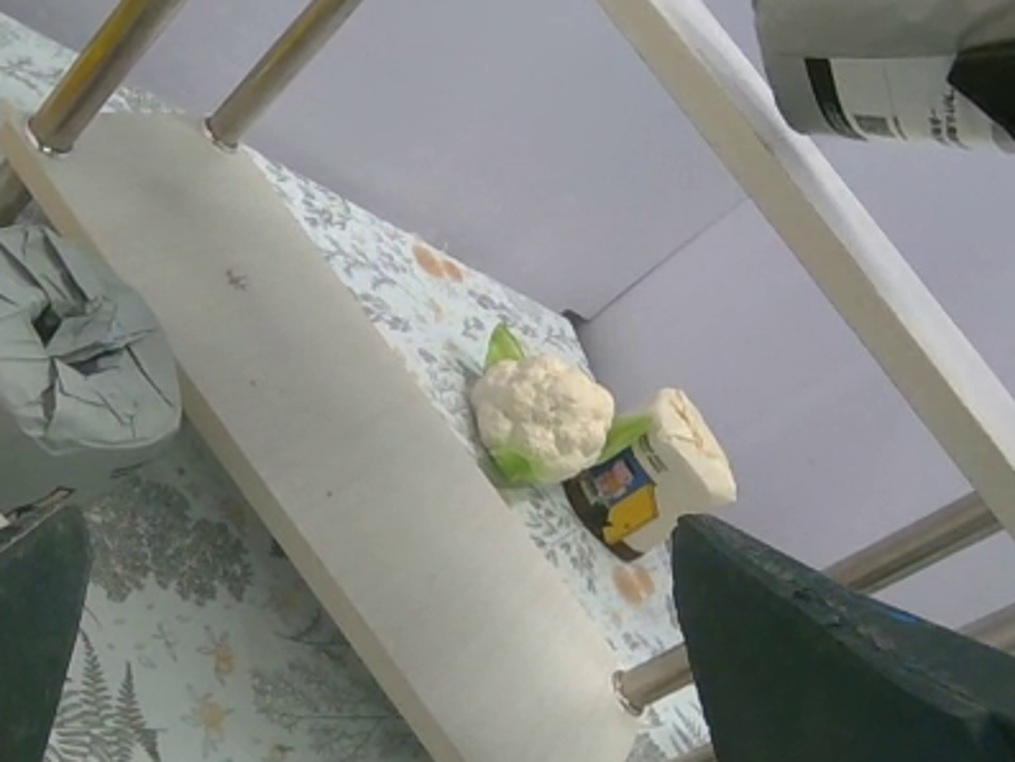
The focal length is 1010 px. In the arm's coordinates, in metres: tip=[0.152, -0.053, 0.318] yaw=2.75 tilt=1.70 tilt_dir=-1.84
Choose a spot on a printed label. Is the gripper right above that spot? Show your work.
Printed label: at (885, 98)
Going straight down, the gripper lands: below the picture
Gap right in the picture ≈ 0.158 m
Gap up in the picture ≈ 0.256 m
Picture right, in the arm's axes = (cos(yaw), sin(yaw)) = (cos(2.75), sin(2.75)) = (-0.924, 0.382)
Picture up, in the arm's axes = (-sin(yaw), cos(yaw)) = (-0.382, -0.924)
Move = gap right · picture right + gap up · picture up = 0.158 · (-0.924, 0.382) + 0.256 · (-0.382, -0.924) = (-0.244, -0.176) m
New position = tip + move = (0.152, -0.053) + (-0.244, -0.176) = (-0.092, -0.229) m
Length of the move = √((-0.244)² + (-0.176)²) = 0.301 m
Lined up (within 0.02 m)? 0.301 ≥ 0.02, so no
